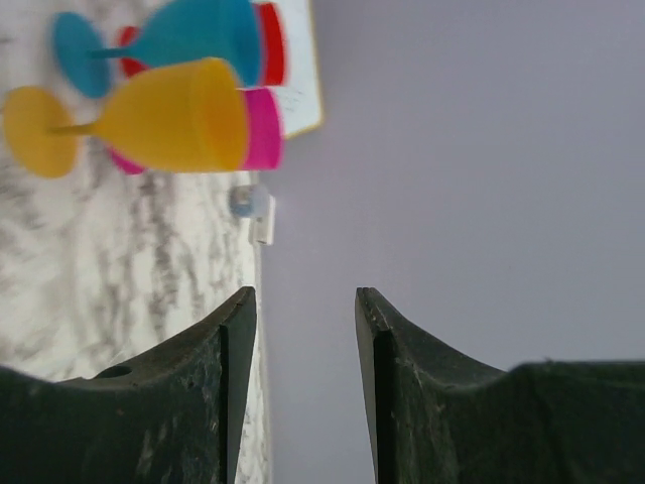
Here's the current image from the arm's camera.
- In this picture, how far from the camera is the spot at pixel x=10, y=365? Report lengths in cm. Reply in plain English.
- It's roughly 29.9 cm from the lens.
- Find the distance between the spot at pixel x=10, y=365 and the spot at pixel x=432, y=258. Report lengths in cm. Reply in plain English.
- The distance is about 65.1 cm.
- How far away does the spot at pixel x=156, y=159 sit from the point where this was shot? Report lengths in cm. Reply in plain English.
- I'd say 29.0 cm.
